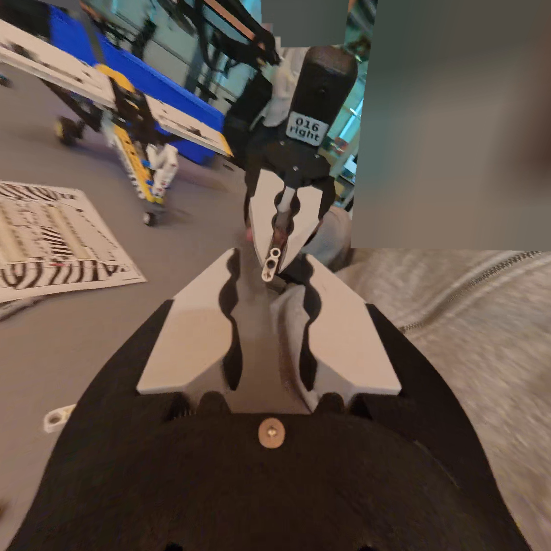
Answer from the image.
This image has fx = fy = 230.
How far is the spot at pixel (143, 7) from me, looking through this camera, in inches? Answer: 185.0 in
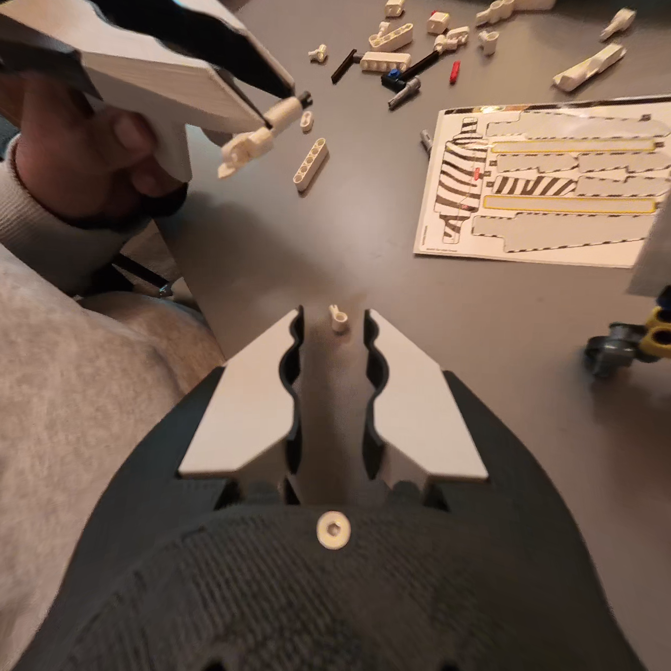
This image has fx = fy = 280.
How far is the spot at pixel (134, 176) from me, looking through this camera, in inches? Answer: 6.8 in
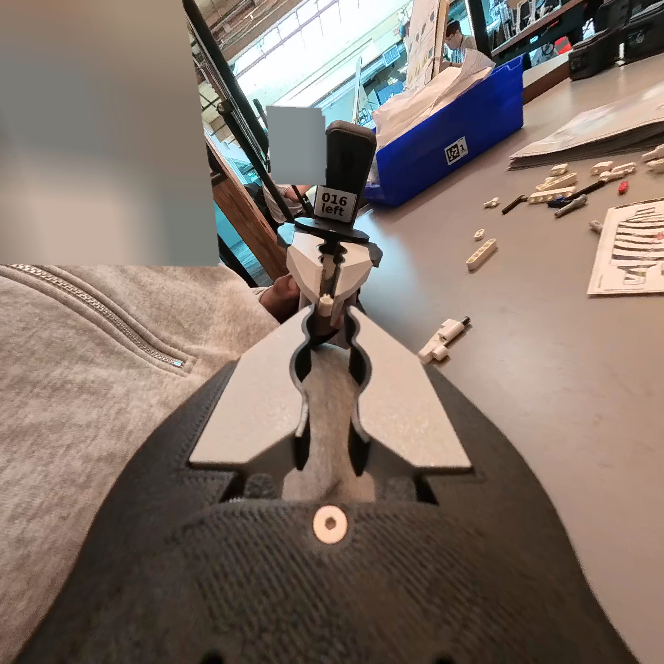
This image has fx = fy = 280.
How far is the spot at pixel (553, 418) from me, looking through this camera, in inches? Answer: 5.2 in
